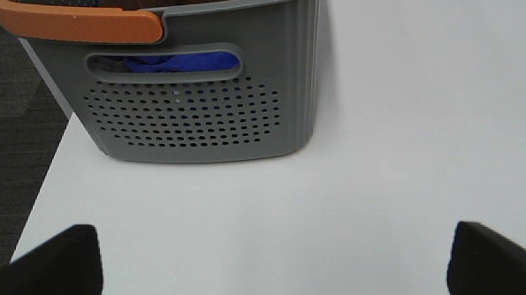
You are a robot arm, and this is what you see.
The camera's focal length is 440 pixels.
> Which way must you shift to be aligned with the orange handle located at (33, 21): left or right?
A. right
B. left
B. left
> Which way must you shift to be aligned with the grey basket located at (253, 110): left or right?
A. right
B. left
B. left
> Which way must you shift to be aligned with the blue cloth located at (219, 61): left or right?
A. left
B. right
A. left
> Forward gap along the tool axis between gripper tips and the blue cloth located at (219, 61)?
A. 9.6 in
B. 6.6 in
A. 9.6 in
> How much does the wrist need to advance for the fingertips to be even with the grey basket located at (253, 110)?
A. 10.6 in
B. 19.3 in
A. 10.6 in
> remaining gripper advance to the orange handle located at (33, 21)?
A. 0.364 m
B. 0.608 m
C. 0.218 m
C. 0.218 m
